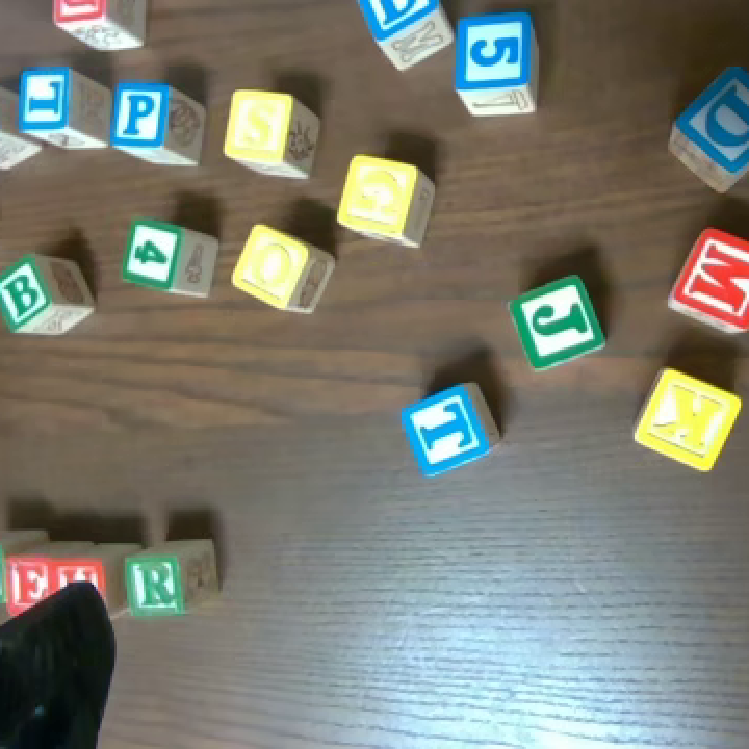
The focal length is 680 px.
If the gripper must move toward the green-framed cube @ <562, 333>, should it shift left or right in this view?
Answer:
right
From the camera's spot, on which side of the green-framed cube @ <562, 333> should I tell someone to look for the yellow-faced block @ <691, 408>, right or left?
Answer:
right
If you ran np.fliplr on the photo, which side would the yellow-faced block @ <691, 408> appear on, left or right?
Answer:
left
